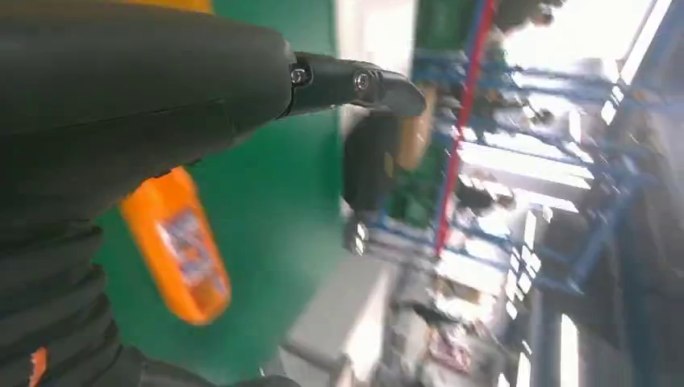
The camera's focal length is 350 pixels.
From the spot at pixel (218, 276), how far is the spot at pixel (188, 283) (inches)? About 2.2 inches, straight-line.
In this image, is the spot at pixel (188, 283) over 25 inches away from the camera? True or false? False.
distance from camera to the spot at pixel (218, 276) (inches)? 19.5 inches, roughly.
